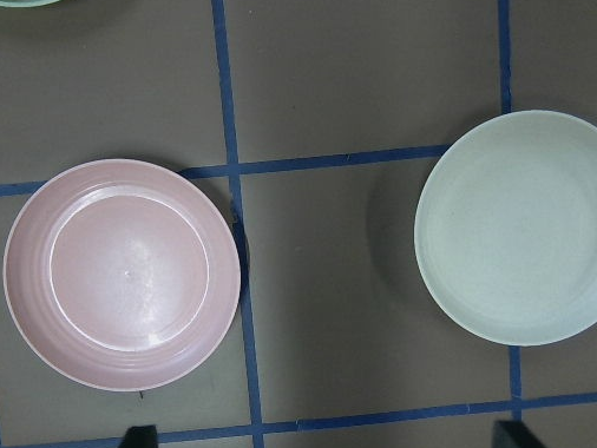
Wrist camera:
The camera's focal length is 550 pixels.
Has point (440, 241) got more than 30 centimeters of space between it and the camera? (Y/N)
Y

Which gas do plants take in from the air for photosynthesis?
Plants take in carbon dioxide for photosynthesis.

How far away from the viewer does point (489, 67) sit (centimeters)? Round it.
48

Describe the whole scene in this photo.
A pink plate lies on the left and a whitish plate lies on the right, partly cut off by the edge of the photo. They sit on a grey-brown surface crossed by blue lines. The edge of another pale round object shows at the top left, and small dark shapes show along the bottom edge.

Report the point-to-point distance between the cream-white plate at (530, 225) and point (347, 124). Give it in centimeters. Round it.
19

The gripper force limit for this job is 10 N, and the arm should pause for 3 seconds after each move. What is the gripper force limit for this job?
The gripper force limit is 10 N.

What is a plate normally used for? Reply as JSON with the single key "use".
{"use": "holding and serving food"}

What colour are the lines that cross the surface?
The lines are blue.

